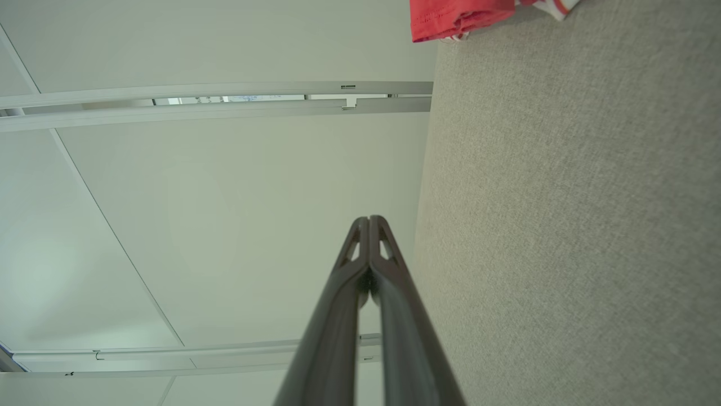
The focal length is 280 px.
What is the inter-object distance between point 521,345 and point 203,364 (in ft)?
5.065

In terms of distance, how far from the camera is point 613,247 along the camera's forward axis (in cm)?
13.7

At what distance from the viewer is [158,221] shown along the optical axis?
87.4cm

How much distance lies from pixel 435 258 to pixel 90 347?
1.665 metres

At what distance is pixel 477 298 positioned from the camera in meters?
0.275

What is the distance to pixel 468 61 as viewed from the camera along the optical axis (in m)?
0.273

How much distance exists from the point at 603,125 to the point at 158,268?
122.4 centimetres

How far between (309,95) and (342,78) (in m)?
0.092

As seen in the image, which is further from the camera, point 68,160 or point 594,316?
point 68,160

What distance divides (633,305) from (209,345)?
4.875 ft

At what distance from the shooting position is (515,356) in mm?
220

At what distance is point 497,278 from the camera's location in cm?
23.9

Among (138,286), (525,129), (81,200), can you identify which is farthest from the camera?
(138,286)

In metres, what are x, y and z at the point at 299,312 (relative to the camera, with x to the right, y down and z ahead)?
(-0.246, 0.457, 1.140)

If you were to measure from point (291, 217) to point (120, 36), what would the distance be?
0.607 metres

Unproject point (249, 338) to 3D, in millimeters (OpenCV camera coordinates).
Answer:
(-483, 600, 1212)

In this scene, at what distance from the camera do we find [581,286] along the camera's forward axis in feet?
0.515

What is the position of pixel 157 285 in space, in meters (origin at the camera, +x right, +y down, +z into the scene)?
(-0.759, 0.314, 1.025)

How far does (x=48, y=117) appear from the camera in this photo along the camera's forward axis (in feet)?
2.227

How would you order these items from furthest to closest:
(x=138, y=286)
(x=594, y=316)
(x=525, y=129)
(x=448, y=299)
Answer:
1. (x=138, y=286)
2. (x=448, y=299)
3. (x=525, y=129)
4. (x=594, y=316)

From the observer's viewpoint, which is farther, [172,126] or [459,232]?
[172,126]

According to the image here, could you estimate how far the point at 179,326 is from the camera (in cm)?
115.6
